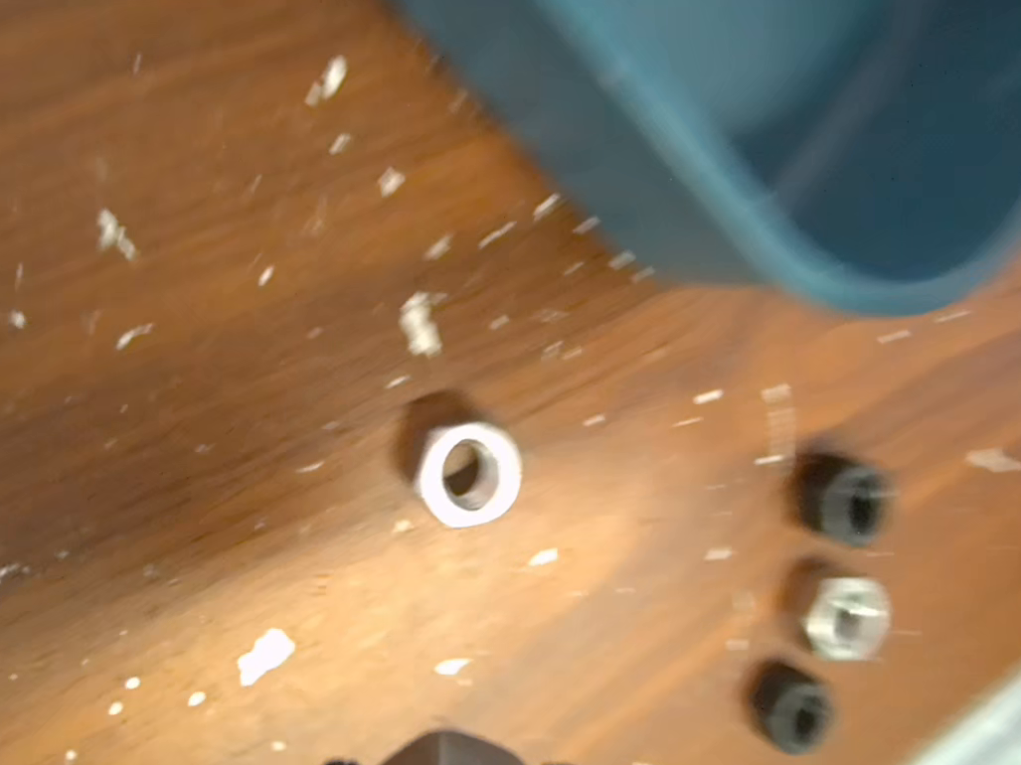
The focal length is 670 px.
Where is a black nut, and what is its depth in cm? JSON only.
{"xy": [793, 706], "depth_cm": 20.4}
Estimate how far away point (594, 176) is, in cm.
15.0
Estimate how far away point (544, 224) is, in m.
0.176
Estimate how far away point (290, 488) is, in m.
0.160
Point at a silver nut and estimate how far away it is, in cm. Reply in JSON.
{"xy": [846, 624], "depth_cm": 21.0}
